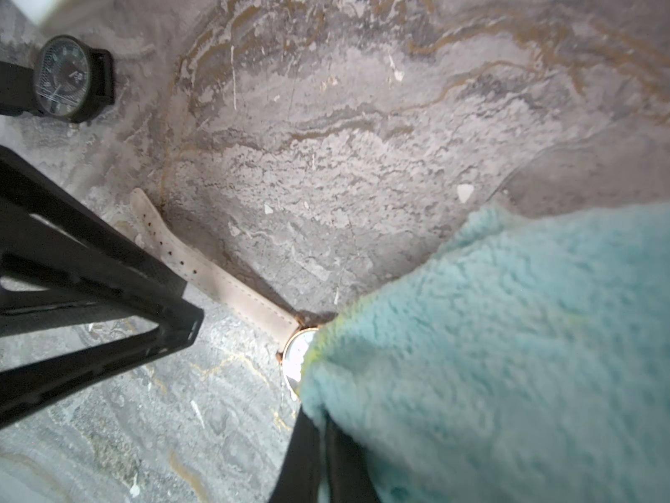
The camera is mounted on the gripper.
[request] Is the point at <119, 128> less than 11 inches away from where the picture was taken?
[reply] Yes
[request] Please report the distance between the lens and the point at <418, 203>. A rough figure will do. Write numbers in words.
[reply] Four inches
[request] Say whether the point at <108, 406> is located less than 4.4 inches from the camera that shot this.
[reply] No
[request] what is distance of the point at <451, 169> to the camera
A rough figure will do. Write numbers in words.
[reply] Four inches
